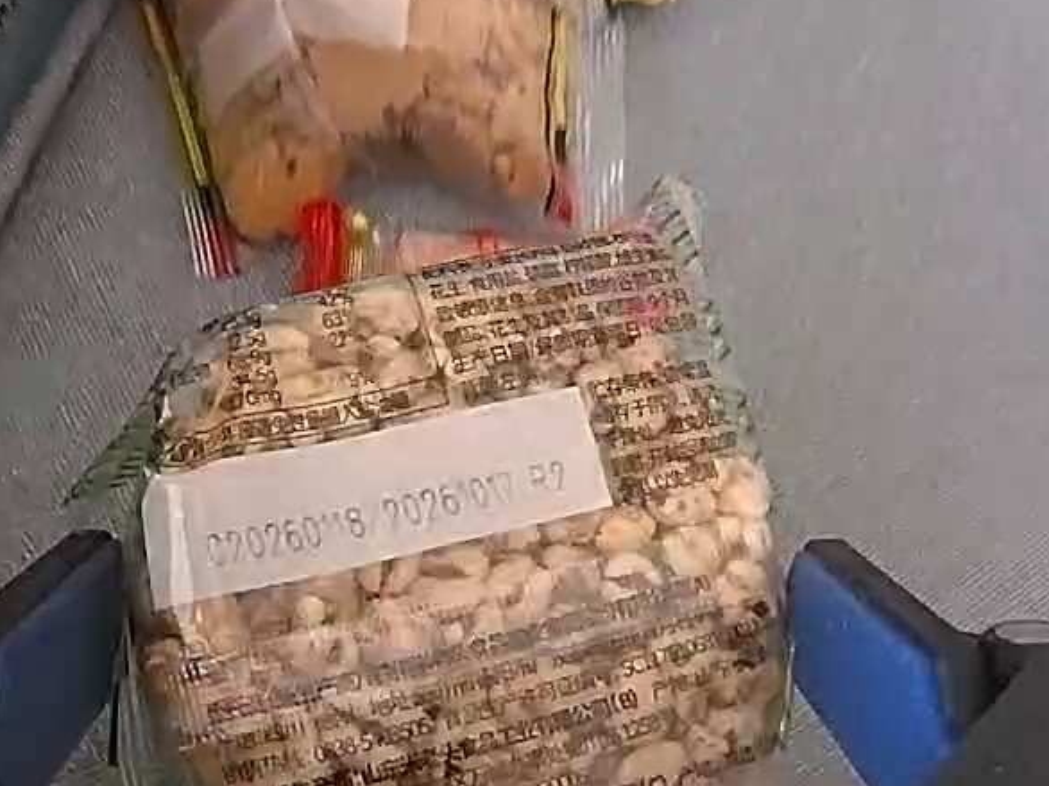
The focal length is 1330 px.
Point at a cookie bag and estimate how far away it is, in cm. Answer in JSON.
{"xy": [453, 541], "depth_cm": 13.3}
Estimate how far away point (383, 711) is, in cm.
12.7
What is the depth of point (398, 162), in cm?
25.8
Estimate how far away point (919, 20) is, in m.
0.326
